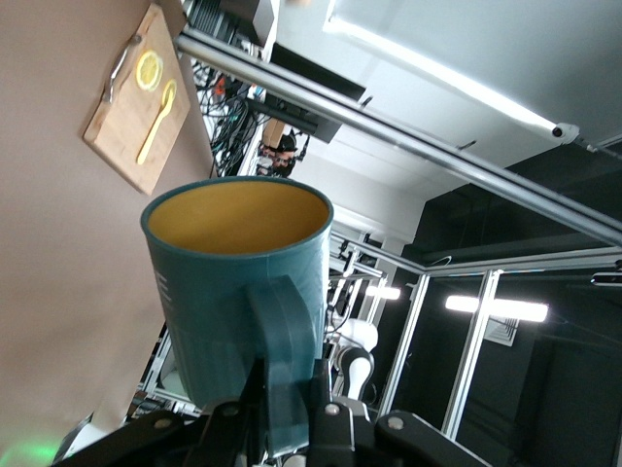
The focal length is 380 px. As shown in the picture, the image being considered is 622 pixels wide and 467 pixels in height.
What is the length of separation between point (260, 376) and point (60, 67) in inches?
18.58

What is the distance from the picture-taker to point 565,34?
98.88 inches

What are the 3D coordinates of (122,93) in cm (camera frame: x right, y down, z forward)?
(-28.7, -21.6, 56.2)

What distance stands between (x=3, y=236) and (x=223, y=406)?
47.8cm

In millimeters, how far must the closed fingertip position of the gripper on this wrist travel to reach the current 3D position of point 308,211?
77

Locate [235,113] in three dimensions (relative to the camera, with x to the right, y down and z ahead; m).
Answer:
(-0.276, -0.438, 1.325)

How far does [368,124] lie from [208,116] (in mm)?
576

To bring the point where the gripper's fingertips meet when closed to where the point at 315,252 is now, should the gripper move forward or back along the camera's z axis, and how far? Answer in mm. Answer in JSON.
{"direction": "back", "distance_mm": 31}

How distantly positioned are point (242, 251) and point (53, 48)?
394 millimetres

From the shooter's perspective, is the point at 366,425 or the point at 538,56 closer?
the point at 366,425

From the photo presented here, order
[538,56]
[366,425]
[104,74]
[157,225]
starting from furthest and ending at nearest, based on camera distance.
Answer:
[538,56]
[104,74]
[157,225]
[366,425]

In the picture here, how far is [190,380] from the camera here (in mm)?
158

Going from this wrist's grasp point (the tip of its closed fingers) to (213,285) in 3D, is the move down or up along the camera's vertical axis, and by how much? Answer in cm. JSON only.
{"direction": "up", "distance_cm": 4.6}

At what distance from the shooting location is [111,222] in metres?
0.742

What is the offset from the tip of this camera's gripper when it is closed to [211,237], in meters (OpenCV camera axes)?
(-0.040, -0.062, 0.020)

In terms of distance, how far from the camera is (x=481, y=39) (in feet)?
9.193

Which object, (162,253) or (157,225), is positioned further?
(157,225)

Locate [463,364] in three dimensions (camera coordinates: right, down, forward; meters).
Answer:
(0.607, 0.515, 1.524)

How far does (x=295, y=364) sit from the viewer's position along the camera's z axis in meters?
0.122

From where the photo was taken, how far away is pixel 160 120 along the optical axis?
2.380 ft

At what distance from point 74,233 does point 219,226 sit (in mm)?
550

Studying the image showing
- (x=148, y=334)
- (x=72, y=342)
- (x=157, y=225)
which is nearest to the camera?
(x=157, y=225)

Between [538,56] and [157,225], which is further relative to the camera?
[538,56]

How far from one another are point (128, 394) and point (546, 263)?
1.694 m

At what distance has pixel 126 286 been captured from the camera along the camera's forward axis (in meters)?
1.004

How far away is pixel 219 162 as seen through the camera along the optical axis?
160.3cm

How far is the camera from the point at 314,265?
13.6 centimetres
